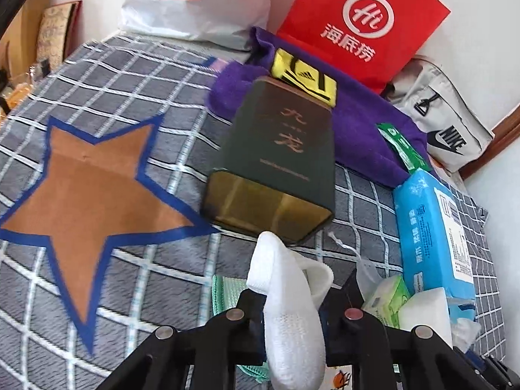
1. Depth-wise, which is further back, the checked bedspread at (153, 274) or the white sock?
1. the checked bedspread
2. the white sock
1. the checked bedspread
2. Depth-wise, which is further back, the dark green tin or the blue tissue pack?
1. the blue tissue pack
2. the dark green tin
1. the blue tissue pack
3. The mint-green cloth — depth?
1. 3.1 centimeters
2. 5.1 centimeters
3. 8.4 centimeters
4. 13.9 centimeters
4. 13.9 centimeters
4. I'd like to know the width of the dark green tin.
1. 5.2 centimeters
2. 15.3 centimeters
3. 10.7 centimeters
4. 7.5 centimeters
4. 7.5 centimeters
